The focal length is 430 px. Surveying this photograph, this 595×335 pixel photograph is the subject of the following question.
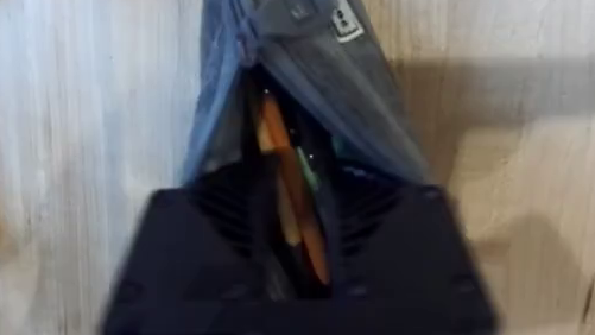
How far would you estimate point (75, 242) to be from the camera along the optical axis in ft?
1.009

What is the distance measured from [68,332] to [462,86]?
319 millimetres

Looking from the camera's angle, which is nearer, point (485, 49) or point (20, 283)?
point (485, 49)

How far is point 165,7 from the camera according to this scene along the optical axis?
259 mm

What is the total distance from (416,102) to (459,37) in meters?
0.041

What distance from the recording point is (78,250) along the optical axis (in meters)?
0.308

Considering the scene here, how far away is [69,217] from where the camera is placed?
304 mm

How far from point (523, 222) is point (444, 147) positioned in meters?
0.060

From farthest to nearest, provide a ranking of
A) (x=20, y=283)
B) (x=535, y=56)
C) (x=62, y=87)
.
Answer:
1. (x=20, y=283)
2. (x=62, y=87)
3. (x=535, y=56)

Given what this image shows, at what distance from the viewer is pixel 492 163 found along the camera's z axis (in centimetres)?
24.0

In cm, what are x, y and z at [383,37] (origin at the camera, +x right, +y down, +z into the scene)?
(4.7, -7.2, 23.7)

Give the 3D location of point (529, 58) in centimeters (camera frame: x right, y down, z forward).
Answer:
(12.1, -5.7, 22.5)

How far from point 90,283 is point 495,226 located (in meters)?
0.270

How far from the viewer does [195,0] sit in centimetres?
25.5

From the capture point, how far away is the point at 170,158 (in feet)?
0.916

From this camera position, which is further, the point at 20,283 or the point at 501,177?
the point at 20,283

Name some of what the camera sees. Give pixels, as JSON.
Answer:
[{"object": "bag", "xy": [314, 44]}]

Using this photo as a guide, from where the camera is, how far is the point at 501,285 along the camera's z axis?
0.254 meters
